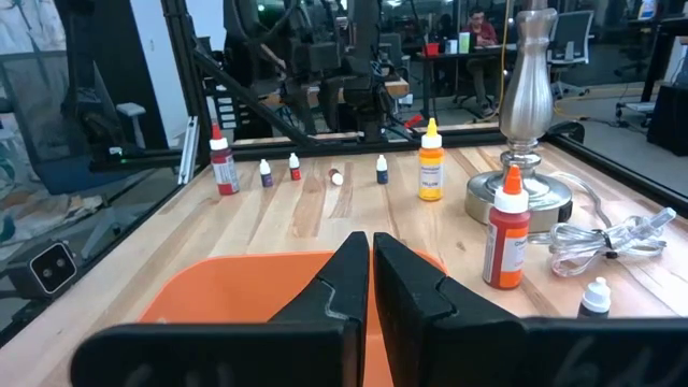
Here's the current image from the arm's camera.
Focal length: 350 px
Between the orange oblong plastic tray at [216, 294] and the image centre, which has the smaller pixel x-coordinate, the object or the centre?

the object

Does a push to the right in the image carry the white cap at [596, 301] away from or toward the yellow bottle at [431, 154]?

away from

If my eyes are on the yellow bottle at [431, 154] and I'm where the camera is, should I glance left or right to spot the white cap at [596, 301]?

right

After turning the picture upside down, would the white cap at [596, 301] end up nearer the bottom edge than the yellow bottle at [431, 154]?

no

